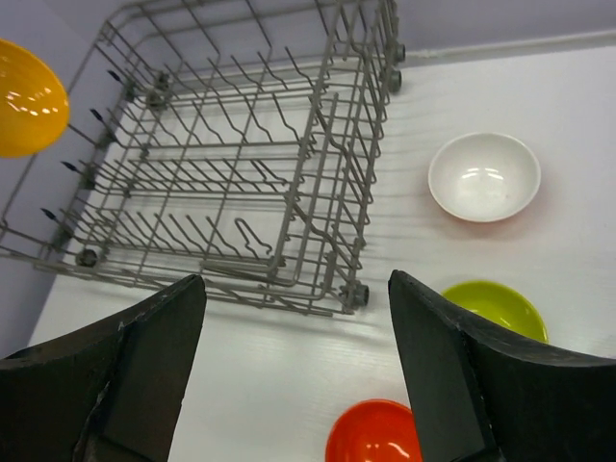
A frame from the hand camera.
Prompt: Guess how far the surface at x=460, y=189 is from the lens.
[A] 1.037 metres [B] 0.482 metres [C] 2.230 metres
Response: [B]

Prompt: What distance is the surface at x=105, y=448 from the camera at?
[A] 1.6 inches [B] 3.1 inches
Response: [B]

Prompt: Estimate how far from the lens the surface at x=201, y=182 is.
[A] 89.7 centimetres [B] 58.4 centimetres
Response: [B]

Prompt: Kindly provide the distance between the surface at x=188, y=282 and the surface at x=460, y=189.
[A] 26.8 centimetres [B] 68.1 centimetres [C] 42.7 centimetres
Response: [C]

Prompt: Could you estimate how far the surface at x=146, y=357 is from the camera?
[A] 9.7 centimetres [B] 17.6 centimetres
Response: [A]

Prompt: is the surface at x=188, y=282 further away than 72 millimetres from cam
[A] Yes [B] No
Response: [A]

